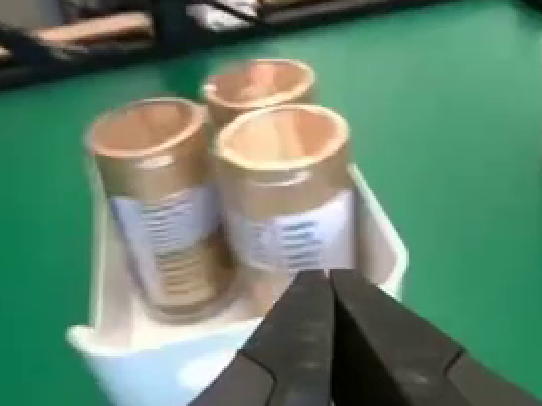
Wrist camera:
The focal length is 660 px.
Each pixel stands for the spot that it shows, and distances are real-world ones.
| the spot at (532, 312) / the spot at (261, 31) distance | 47 cm |
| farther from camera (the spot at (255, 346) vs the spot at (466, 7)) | the spot at (466, 7) |
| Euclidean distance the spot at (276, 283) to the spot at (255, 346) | 23 cm |
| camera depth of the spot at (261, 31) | 72 cm |
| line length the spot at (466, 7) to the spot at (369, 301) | 68 cm |
